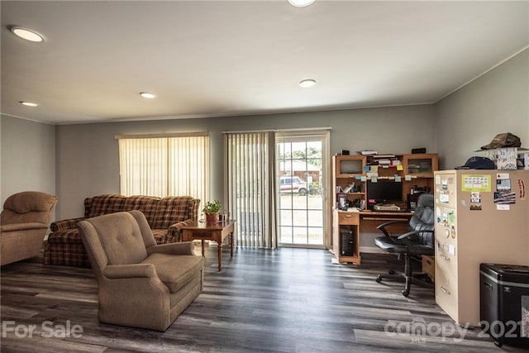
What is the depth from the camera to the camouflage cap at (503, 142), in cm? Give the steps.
Edge pixels: (480, 147), (521, 144)
True span parallel to the image plane ≈ 36.5 cm
Span in pixels = √((521 - 480)² + (147 - 144)²) = 41 px
Focal length ≈ 230 px
Depth = focal length × true span / span in pixels = 230 × 36.5 / 41 = 204.8 cm
